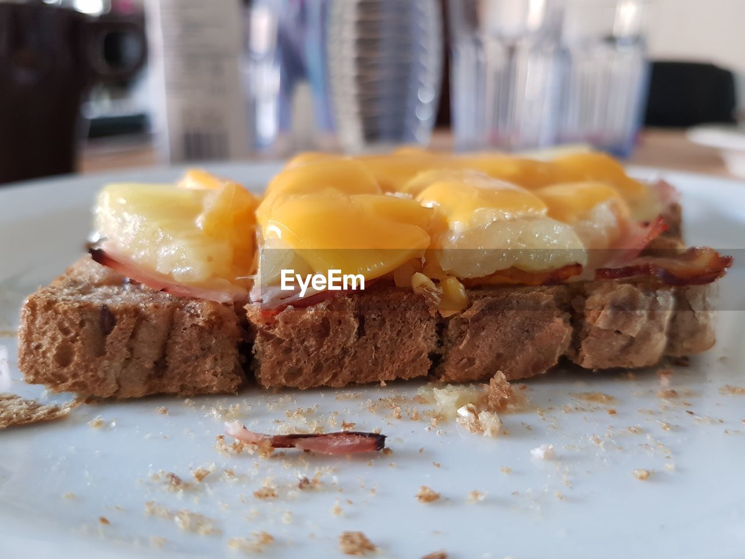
Give the true size of the food on plate at x=373, y=279 along its longest axis. (Unit: inches)
4.2

Give the depth of the food on plate at x=373, y=279 relative to the camera. (Unit: inches)
5.2

Looking at this picture, how long is the toasted bread slice at x=347, y=335? (Unit: inches)
4.1

Compute the real length of the bacon piece on plate at x=311, y=441. (Unit: inches)
0.8

